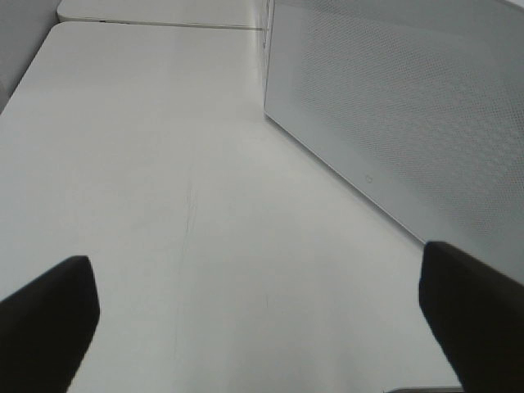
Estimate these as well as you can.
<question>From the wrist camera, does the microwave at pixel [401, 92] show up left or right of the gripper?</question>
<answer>right</answer>
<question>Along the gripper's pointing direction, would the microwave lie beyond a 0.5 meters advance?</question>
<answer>no</answer>
